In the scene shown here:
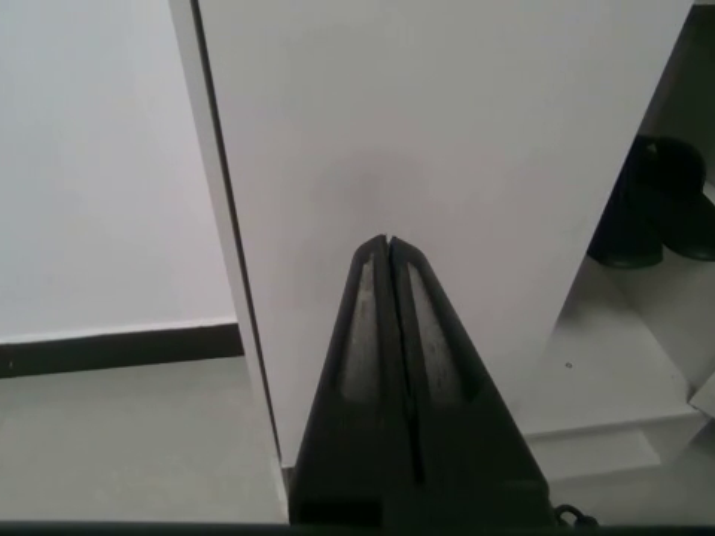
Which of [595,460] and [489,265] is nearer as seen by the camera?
[489,265]

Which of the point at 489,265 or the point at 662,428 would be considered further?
the point at 662,428

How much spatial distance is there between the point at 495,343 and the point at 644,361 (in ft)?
1.062

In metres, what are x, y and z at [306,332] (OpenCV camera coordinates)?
(-0.039, 0.049, 0.366)

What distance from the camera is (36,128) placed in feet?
1.717

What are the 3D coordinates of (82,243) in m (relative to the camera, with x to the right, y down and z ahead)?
(-0.355, -0.032, 0.622)

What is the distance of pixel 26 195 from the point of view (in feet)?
1.877

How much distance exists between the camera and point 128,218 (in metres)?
0.609

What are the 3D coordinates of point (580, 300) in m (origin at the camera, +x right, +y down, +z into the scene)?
(0.315, 0.045, 0.695)

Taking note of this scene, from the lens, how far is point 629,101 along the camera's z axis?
0.287 m

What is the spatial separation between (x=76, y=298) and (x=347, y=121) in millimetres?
581

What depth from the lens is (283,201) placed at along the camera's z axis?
0.290 metres

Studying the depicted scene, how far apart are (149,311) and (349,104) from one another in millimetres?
562

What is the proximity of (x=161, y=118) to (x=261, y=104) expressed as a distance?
339mm

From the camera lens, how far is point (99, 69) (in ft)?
1.624

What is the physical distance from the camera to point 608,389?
0.592m

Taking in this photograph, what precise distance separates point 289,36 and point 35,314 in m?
0.649

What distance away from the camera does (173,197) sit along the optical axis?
599 millimetres

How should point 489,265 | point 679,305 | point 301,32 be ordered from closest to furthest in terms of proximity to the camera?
point 301,32 → point 489,265 → point 679,305

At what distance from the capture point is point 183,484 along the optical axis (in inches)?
25.31

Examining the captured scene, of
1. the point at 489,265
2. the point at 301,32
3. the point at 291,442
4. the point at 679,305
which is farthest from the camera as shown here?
the point at 679,305

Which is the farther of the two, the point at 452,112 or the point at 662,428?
the point at 662,428

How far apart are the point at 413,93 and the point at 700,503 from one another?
0.696 m
